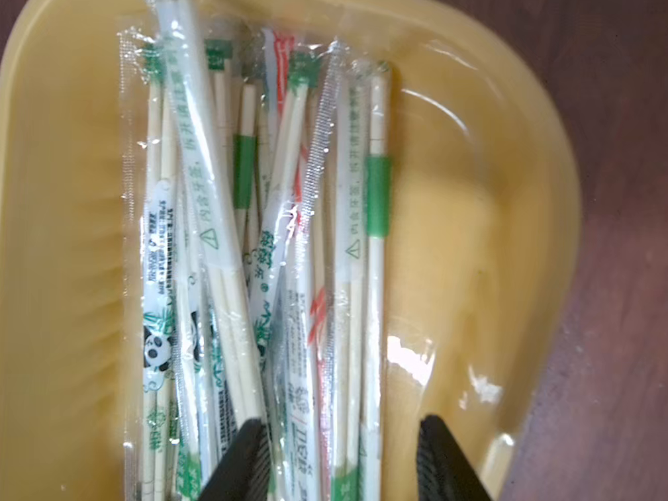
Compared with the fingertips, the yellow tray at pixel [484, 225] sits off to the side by 45 mm to the right.
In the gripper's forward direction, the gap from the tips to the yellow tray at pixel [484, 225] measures 75 mm.
